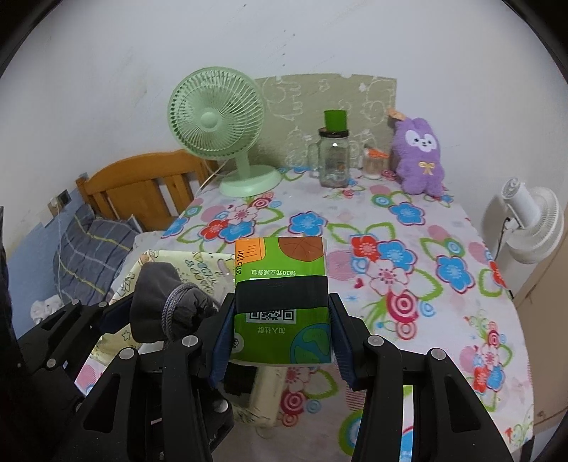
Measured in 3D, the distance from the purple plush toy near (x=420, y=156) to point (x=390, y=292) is 36.4 centimetres.
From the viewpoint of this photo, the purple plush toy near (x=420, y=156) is 42.2 centimetres away.
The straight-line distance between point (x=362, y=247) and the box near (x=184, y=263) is 27.4 centimetres.
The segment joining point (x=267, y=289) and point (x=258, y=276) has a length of 0.9 centimetres.
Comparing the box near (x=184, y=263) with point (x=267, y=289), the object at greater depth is the box near (x=184, y=263).
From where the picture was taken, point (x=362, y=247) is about 34.9 centimetres away.
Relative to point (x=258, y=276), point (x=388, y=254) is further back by 21.7 centimetres.
